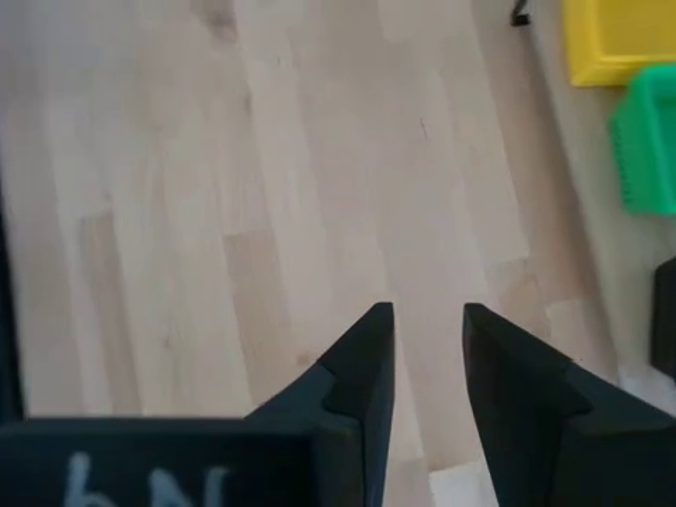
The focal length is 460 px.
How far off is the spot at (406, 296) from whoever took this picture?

Around 426 mm

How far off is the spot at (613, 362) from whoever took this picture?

Around 420 mm

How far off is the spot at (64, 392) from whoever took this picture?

Around 420 mm

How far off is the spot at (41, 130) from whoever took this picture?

Around 450 mm

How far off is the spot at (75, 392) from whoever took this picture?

Around 420 mm

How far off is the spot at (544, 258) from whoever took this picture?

Around 431 mm

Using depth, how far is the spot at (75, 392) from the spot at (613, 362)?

Around 503 mm

